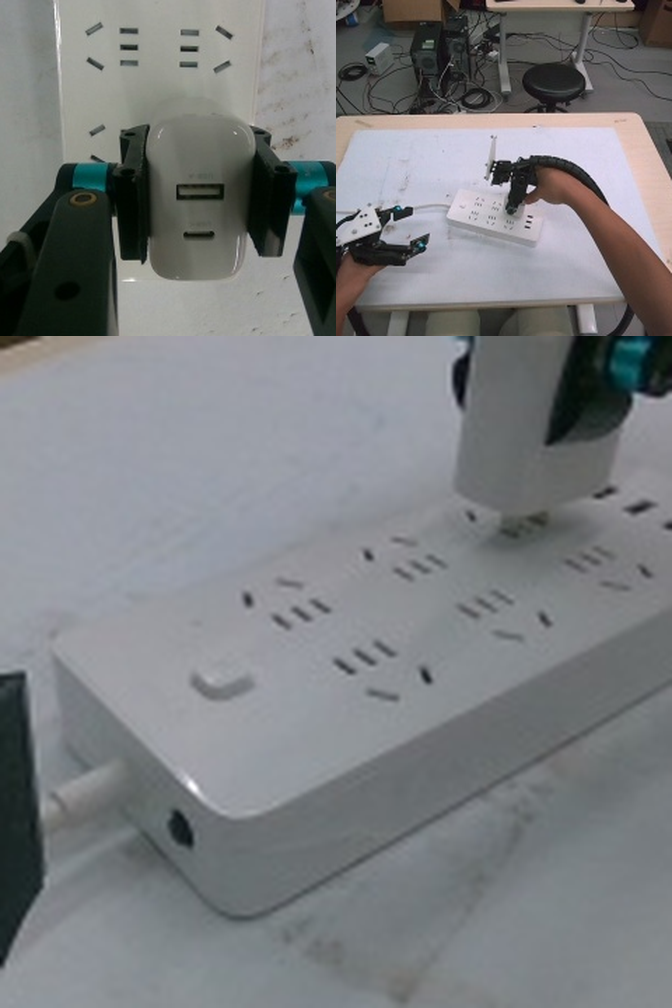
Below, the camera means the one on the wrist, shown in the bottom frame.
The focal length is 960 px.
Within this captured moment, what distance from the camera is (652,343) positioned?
0.240 meters

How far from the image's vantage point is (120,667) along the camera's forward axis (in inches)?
8.91

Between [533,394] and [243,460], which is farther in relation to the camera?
[243,460]

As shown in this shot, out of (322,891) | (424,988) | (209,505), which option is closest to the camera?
(424,988)

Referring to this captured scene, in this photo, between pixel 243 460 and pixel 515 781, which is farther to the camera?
pixel 243 460

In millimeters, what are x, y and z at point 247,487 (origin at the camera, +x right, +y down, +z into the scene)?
(-36, -74, 386)

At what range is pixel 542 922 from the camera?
0.672 ft

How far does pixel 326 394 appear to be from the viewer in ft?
1.559

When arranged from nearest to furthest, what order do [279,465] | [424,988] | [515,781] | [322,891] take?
[424,988]
[322,891]
[515,781]
[279,465]

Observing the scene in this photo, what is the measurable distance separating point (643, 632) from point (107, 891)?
0.151m

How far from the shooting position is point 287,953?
7.70 inches

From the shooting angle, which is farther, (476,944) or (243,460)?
(243,460)

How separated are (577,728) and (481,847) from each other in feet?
0.163

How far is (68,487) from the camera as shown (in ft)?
1.256

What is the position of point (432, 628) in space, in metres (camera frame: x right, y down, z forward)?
(0.024, -0.011, 0.246)

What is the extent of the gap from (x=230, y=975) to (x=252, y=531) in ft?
0.655

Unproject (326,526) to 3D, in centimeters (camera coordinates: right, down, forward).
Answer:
(-0.4, -5.3, 35.8)

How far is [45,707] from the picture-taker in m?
0.263

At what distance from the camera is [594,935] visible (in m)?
0.202

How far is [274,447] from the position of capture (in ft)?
1.381

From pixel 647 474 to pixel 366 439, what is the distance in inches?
5.50

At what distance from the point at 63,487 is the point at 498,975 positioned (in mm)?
274
